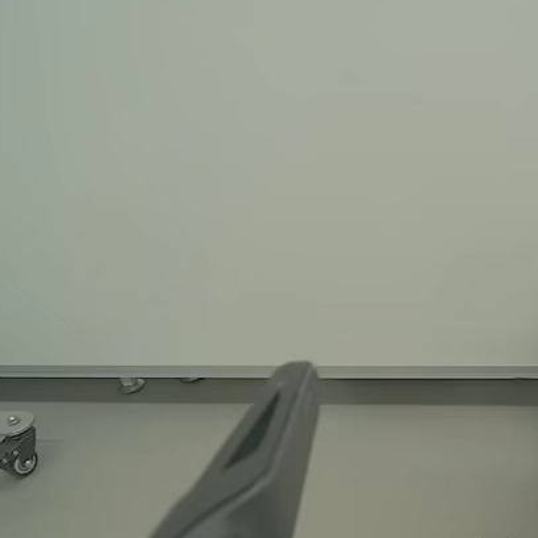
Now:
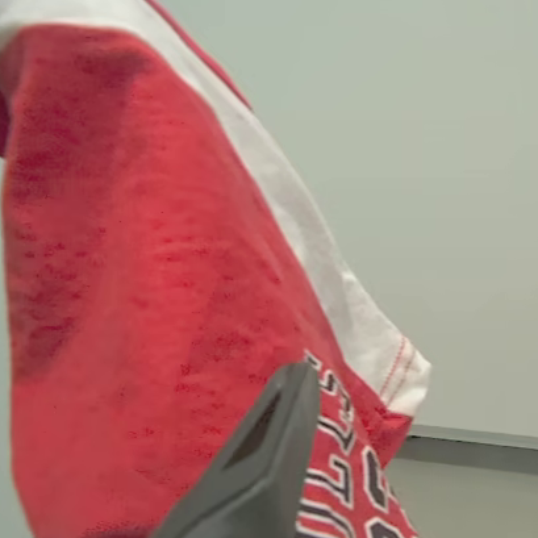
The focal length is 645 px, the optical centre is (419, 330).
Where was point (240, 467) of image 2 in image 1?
on the gripper
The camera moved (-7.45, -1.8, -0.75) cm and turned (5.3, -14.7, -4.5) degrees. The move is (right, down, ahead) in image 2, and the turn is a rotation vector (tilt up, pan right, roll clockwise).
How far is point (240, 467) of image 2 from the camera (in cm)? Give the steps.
Same point in image 1: it moves with the camera, so can't triangulate
Estimated depth ≈ 8.7 cm
